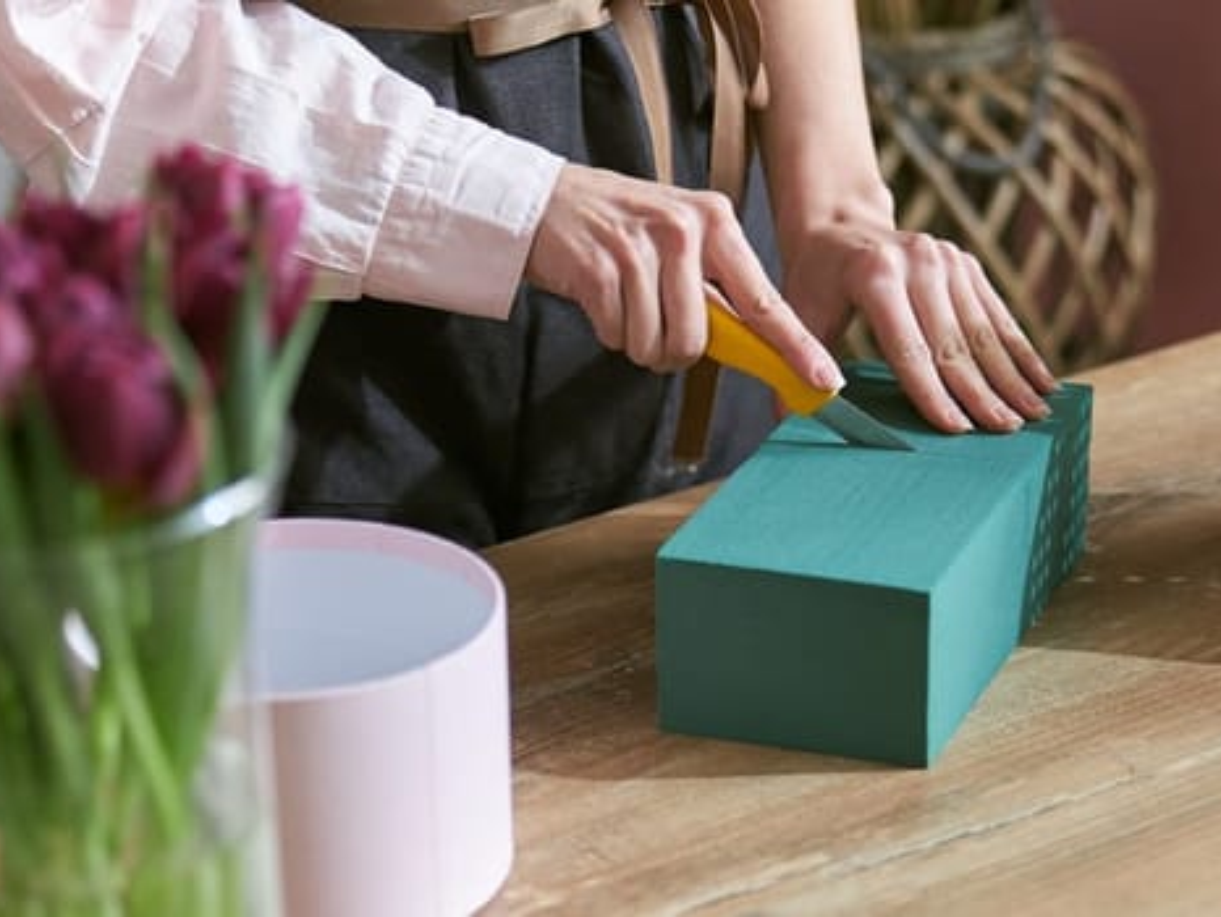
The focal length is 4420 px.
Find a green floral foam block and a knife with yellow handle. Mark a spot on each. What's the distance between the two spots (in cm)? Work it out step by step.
Green floral foam block: pixel (868, 580), depth ≈ 201.1 cm
Knife with yellow handle: pixel (795, 383), depth ≈ 219.5 cm
Difference across the image ≈ 9.5 cm
Depth difference = 219.5 - 201.1 = 18.4 cm
Total distance = √(difference across the image² + depth difference²) = √(9.5² + 18.4²) = 20.7 cm
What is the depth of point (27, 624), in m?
1.597
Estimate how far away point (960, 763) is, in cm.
204.9
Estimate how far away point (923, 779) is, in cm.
203.7
